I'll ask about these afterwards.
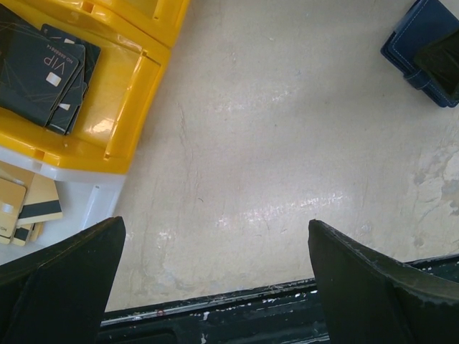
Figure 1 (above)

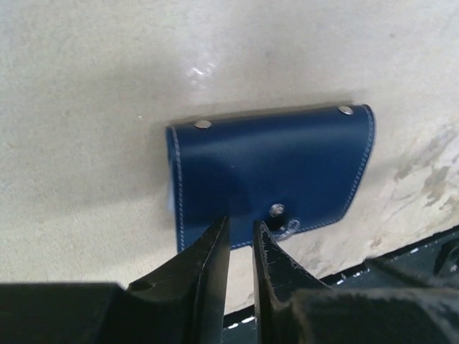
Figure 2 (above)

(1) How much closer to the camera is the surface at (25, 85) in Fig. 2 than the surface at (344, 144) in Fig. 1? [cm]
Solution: 23.3 cm
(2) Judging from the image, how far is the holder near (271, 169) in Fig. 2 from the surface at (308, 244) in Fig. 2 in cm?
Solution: 11.1 cm
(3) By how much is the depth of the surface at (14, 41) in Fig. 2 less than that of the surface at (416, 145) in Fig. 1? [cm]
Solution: 25.2 cm
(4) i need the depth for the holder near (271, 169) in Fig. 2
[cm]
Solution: 14.7 cm
